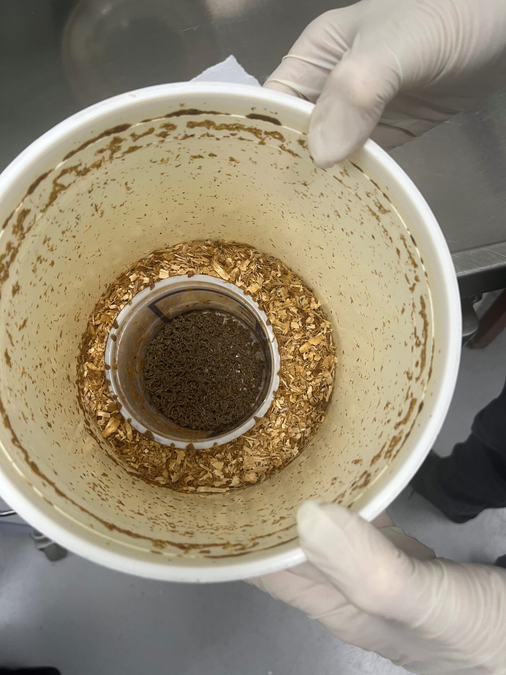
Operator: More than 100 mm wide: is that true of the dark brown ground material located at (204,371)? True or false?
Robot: false
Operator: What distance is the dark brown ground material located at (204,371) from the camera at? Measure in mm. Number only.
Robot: 315
